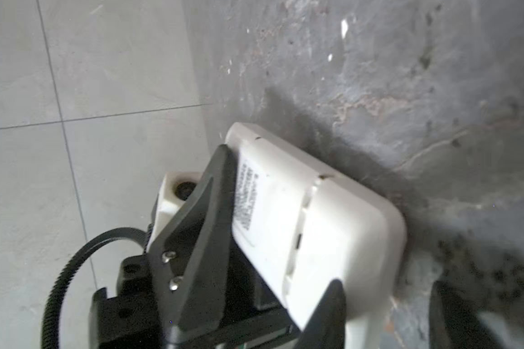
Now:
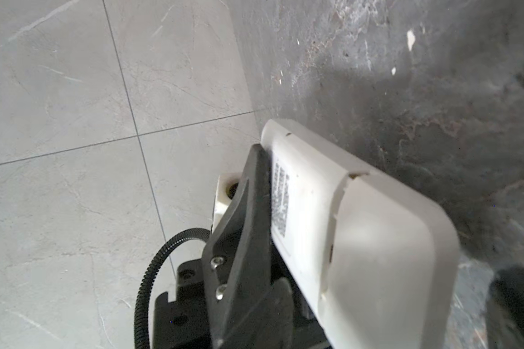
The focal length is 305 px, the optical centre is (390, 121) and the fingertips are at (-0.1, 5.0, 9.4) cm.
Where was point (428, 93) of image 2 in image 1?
[356, 77]
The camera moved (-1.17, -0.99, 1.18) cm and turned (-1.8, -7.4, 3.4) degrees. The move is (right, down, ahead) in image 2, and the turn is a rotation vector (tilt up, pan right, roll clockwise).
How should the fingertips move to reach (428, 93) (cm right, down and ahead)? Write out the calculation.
Same point in image 1: (356, 77)
Lens distortion: small
Corrected for the turn = (356, 77) rotated by (1.8, 7.4, -3.4) degrees = (393, 68)
Parallax in x = 393 - 428 = -35 px
Pixels from centre = 393 - 390 = 3 px
Depth = (focal length · move right - pixels from centre · move ahead) / parallax = (305 · (-1.17) - 3 · 1.18) / (-35) = (-356.85 - 3.54) / (-35) = -360.39 / (-35) = 10.3 cm
Right of the camera = (x - centre x) · depth / focal length = (428 - 390) · 10.3 / 305 = 1.3 cm
Down from the camera = (y - centre y) · depth / focal length = (93 - 121) · 10.3 / 305 = -0.9 cm
From the fingertips = (right, down, depth) - fingertips = (1.3, -0.9, 10.3) - (-0.1, 5.0, 9.4) = (1.4, -5.9, 0.9) cm
Would the fingertips close on that exact spot? no
